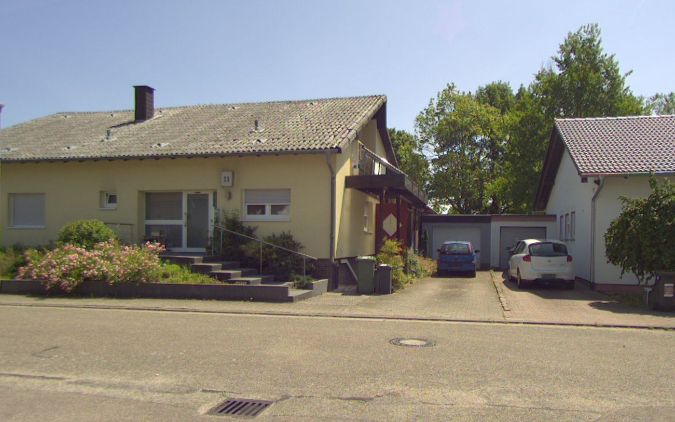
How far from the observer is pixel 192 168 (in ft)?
56.0

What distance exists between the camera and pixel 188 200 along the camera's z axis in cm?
1747

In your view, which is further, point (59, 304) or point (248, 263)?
point (248, 263)

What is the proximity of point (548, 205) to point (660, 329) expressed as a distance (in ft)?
59.8

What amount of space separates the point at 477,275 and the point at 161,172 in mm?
12211

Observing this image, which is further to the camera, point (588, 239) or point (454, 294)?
point (588, 239)

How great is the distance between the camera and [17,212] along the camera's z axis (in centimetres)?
1906

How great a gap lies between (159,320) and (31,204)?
12850 millimetres

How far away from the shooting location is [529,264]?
16067 mm

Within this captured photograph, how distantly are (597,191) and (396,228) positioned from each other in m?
7.31

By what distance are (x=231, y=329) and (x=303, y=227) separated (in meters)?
7.89

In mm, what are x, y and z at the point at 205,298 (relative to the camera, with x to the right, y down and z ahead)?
(-3155, 2012, 12250)

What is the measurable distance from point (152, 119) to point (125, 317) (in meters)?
13.9

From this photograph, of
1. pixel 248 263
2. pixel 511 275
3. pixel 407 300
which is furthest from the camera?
pixel 511 275

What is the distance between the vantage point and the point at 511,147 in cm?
3982

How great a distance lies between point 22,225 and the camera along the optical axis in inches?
737

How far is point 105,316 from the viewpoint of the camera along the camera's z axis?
9507mm

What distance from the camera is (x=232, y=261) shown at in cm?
1493

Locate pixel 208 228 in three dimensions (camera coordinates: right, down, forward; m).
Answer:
(-4.30, 0.57, 17.19)

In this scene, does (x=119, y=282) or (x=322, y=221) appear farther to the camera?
(x=322, y=221)

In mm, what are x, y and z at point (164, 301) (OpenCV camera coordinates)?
(-3923, 1979, 11635)

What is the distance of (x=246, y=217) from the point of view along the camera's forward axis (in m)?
16.5

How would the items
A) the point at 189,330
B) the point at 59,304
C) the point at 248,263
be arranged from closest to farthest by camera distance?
the point at 189,330, the point at 59,304, the point at 248,263
